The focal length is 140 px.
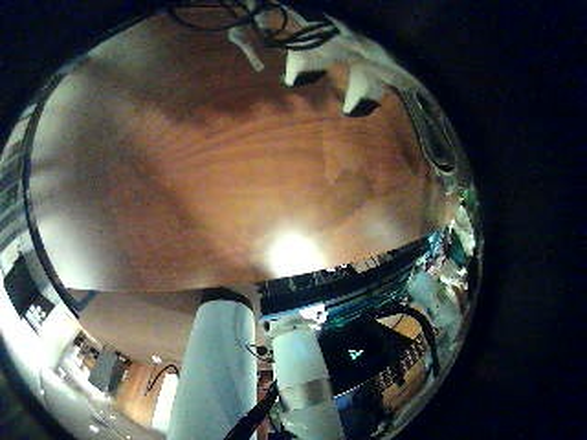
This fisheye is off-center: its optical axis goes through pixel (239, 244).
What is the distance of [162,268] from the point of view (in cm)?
12.6

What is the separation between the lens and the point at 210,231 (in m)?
0.108

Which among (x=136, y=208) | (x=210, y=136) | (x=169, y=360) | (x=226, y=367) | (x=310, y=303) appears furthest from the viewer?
(x=169, y=360)

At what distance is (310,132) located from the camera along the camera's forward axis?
73 mm

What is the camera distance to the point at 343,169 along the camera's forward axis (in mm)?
82

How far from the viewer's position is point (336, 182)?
0.286 ft

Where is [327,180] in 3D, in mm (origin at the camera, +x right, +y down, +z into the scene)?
(68, -49, 87)

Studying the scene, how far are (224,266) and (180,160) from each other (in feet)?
0.307

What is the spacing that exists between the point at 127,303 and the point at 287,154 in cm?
199.5

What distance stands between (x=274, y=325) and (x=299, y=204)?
0.229m

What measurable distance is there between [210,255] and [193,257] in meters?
0.016

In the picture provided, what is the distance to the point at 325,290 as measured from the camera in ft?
0.786

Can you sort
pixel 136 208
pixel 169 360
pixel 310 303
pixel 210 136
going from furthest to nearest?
pixel 169 360, pixel 310 303, pixel 136 208, pixel 210 136

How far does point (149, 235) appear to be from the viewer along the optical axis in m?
0.110

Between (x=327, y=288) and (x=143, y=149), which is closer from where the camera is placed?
(x=143, y=149)

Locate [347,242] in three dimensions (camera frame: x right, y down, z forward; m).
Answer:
(0.104, -0.001, 0.110)

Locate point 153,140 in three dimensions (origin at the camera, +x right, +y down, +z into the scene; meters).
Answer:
(-0.064, -0.078, 0.075)

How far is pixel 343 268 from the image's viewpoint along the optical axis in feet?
0.780

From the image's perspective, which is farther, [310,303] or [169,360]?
[169,360]

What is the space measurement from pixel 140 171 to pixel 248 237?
0.103m

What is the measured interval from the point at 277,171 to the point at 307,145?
3.0 centimetres

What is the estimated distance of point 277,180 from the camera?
0.295 ft

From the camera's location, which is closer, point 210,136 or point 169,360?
point 210,136
